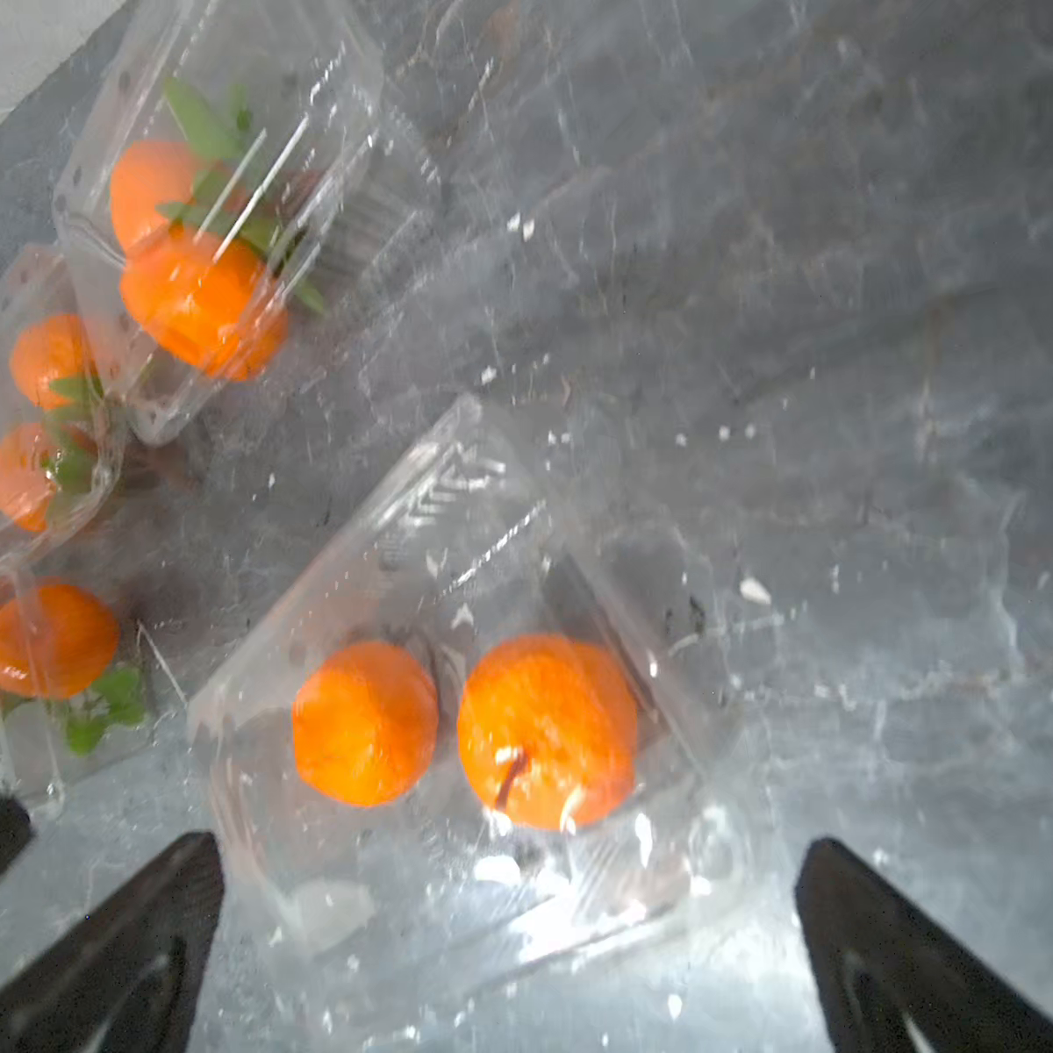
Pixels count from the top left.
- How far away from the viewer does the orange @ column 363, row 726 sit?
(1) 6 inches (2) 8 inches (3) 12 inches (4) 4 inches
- (2)
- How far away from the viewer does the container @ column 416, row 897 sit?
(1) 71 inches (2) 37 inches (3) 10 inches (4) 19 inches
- (3)
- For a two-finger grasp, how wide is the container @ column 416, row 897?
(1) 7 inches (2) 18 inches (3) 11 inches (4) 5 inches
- (1)
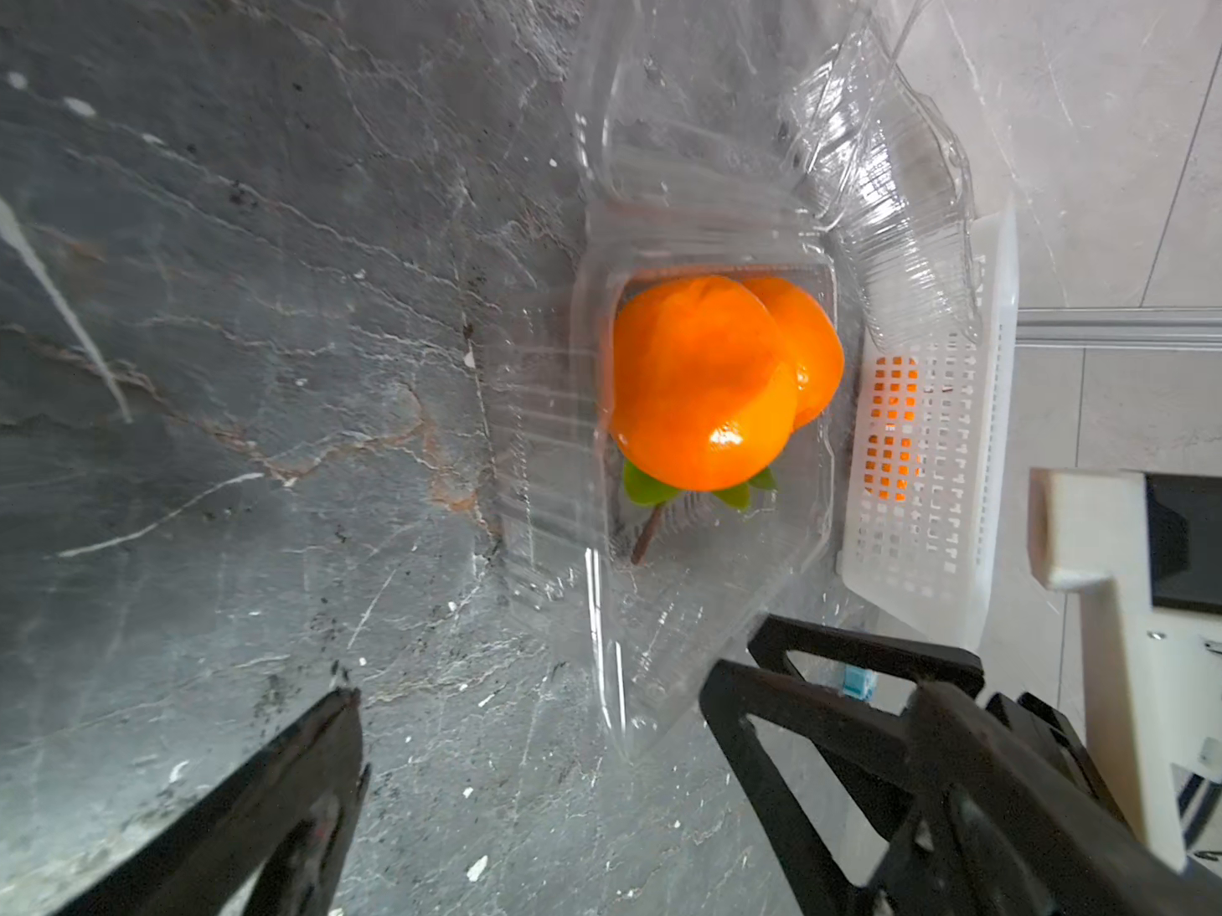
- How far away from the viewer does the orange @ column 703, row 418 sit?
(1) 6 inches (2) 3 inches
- (1)
